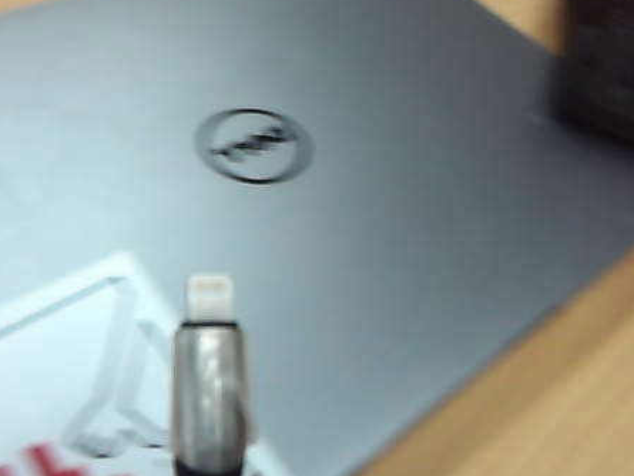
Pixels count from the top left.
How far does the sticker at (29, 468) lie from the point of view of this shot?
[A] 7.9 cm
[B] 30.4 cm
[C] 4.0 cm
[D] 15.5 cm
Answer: [D]
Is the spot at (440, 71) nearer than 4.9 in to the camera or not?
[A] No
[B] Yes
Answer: [A]
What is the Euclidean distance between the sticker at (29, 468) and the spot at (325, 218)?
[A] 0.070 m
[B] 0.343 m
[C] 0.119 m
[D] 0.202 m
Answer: [C]
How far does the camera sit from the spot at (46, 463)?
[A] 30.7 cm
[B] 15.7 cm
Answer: [B]
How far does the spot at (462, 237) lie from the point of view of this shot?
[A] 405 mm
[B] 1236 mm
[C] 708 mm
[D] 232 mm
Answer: [D]
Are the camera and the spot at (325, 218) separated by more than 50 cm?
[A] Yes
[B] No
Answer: [B]
